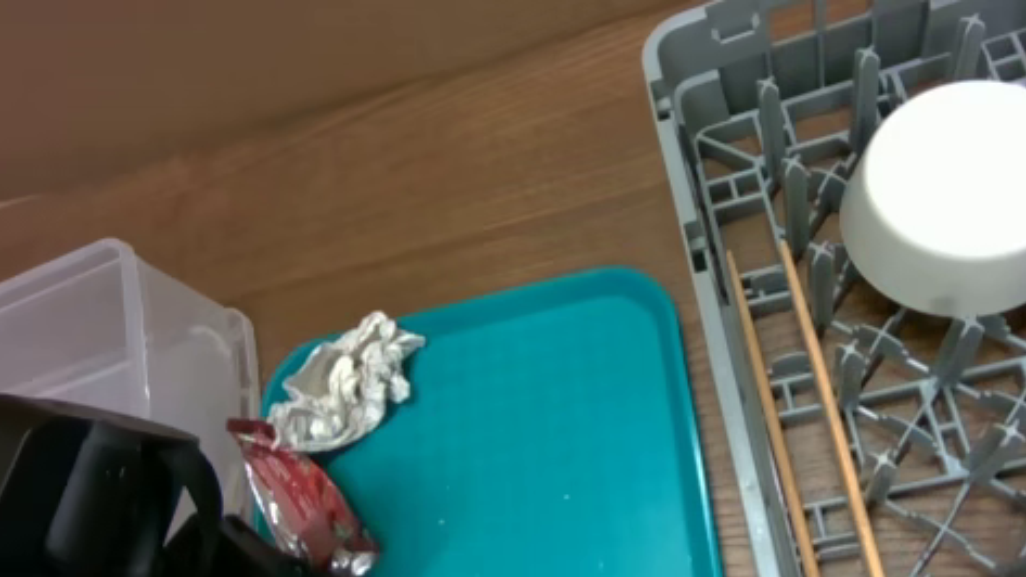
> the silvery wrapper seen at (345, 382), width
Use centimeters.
6.7 centimeters
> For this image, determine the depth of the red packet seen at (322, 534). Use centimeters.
43.0 centimeters
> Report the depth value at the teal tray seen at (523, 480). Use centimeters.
44.0 centimeters
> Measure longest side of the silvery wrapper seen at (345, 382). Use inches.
4.2 inches
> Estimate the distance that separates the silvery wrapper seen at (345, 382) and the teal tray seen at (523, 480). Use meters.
0.137 meters
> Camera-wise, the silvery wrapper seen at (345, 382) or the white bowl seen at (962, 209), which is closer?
The white bowl
